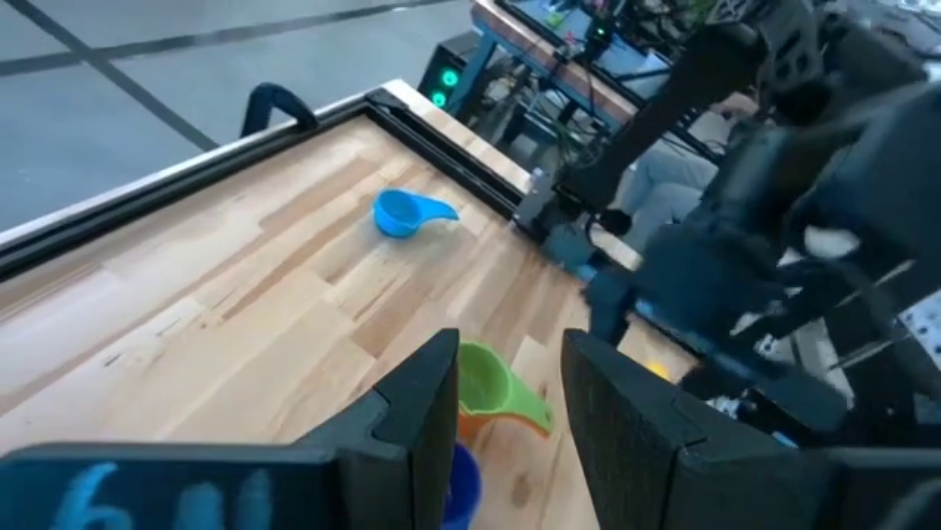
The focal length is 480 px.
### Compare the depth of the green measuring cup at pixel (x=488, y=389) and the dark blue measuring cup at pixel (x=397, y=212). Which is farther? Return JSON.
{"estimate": "dark blue measuring cup"}

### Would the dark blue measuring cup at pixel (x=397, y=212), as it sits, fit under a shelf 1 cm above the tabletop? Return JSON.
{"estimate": false}

